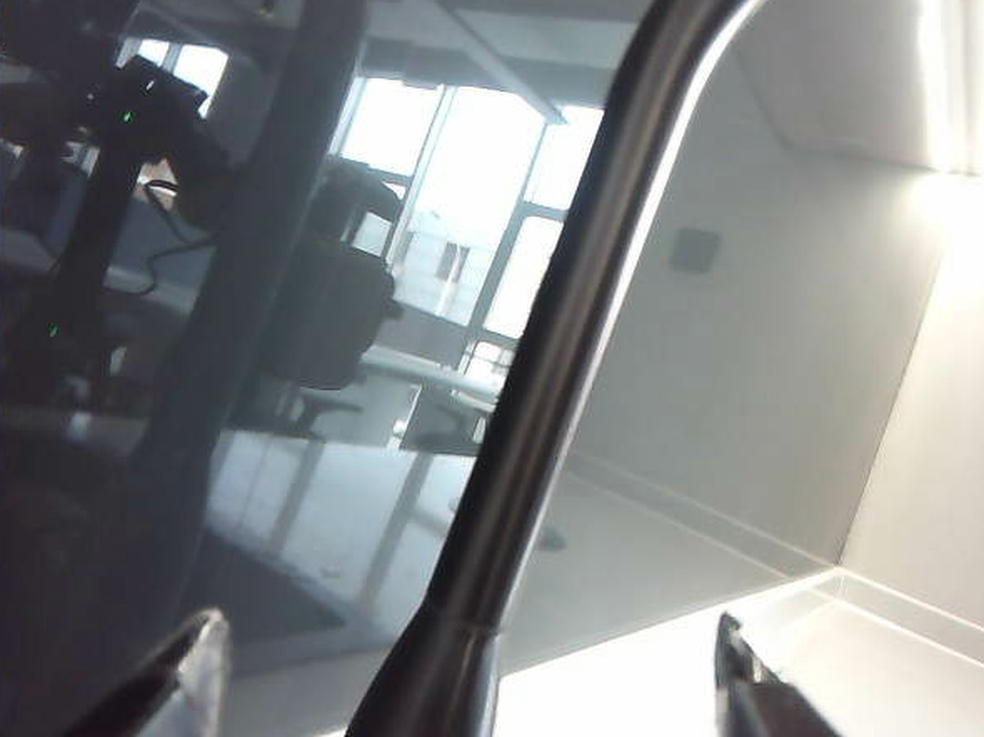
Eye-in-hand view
the faucet pipe at pixel [561, 355] ahead of fingertips along the approach axis (cm):
11.1
the faucet pipe at pixel [561, 355] left/right of gripper:
right
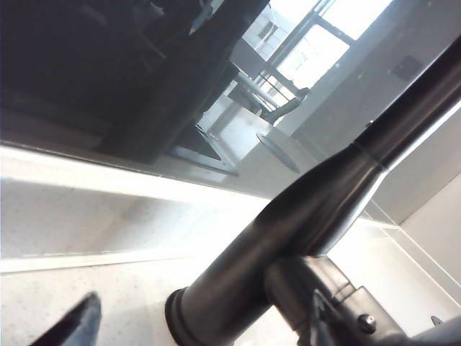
the faucet at pixel [310, 209] ahead of fingertips along the approach axis (cm):
7.1
the faucet at pixel [310, 209] left/right of gripper:
right
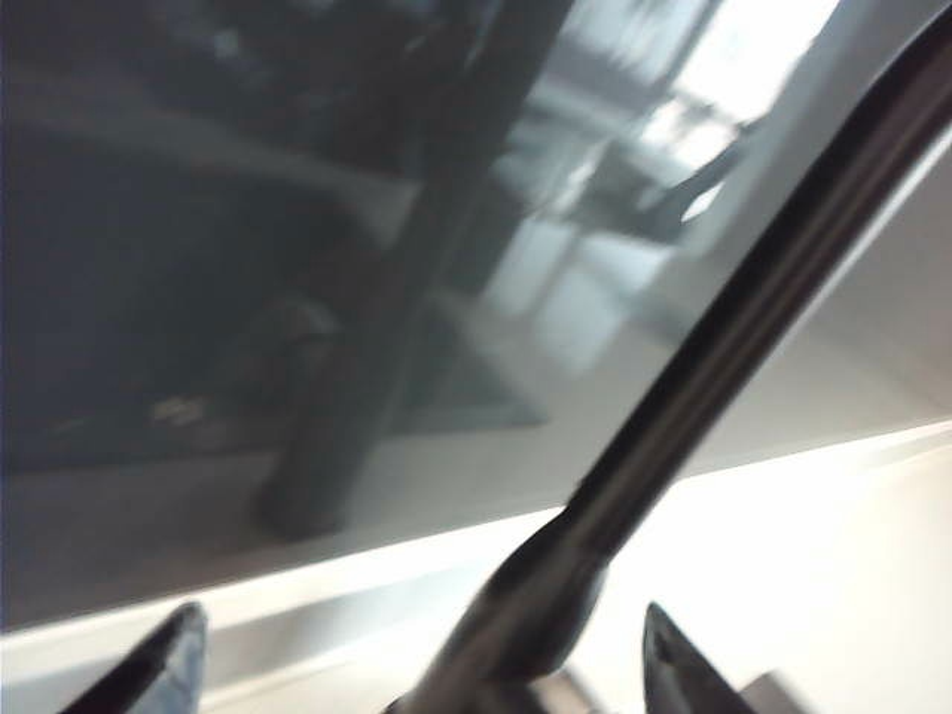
the faucet at pixel [714, 357] ahead of fingertips along the approach axis (cm):
10.1
the faucet at pixel [714, 357] left/right of gripper:
right
